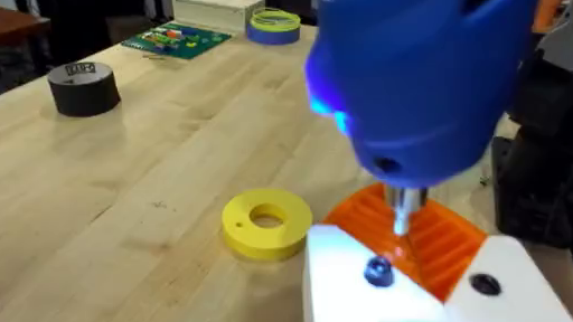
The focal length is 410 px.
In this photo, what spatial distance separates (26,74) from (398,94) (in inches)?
135.02

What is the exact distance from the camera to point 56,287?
33.7cm

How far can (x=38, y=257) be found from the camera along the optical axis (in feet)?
1.19

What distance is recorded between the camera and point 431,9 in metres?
0.07

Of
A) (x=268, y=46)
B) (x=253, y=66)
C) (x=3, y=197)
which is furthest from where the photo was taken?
(x=268, y=46)

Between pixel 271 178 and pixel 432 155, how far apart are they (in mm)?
393

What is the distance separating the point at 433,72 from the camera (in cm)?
7.6

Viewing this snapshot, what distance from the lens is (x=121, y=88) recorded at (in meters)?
0.66

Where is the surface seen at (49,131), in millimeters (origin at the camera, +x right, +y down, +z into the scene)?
(-312, -39, 542)

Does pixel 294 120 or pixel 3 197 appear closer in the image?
pixel 3 197

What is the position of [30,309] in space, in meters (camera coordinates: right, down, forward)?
(-0.201, 0.117, 0.318)

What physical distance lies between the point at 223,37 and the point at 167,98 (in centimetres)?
29.9

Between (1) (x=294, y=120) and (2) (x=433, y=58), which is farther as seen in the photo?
(1) (x=294, y=120)

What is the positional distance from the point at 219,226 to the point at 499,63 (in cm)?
35.6

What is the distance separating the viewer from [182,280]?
0.35 meters

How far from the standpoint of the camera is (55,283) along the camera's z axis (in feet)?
1.11

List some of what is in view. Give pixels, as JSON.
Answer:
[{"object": "screw", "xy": [379, 270]}]

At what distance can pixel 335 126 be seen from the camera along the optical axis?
589mm
